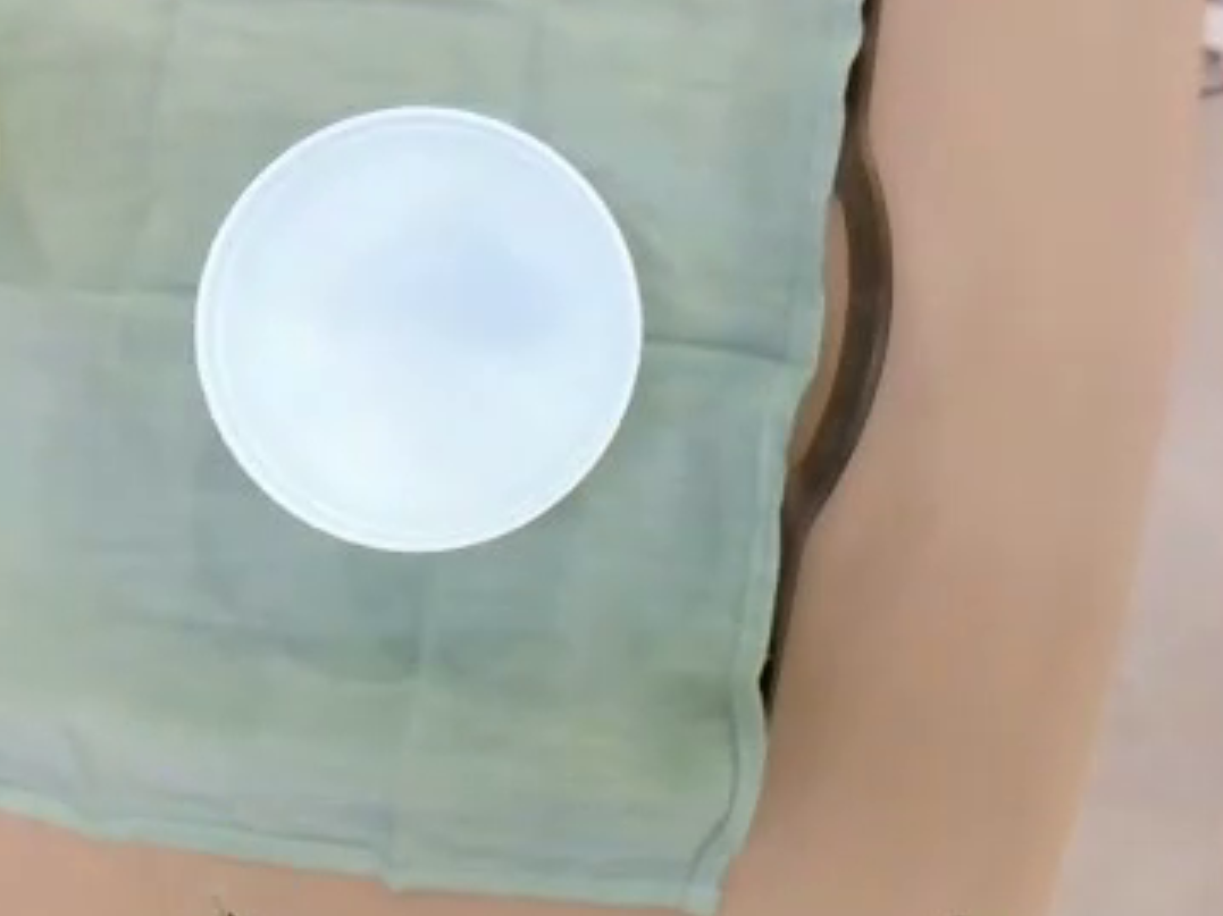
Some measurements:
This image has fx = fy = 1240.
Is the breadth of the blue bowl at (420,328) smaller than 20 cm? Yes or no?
yes
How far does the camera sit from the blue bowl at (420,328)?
30.6 cm
